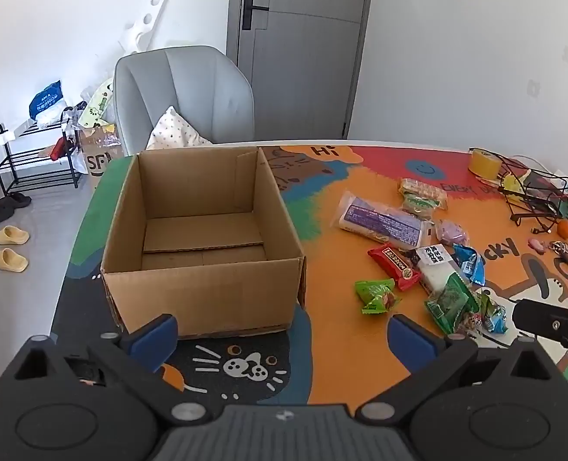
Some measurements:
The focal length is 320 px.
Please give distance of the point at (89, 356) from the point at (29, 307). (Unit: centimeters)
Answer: about 142.1 cm
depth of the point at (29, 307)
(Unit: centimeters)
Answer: about 102.2 cm
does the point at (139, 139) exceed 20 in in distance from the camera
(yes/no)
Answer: yes
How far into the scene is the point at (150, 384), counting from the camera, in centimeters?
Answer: about 6.5 cm
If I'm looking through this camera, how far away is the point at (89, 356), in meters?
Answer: about 0.076 m
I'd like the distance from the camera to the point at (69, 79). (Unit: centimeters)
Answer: about 146.1 cm
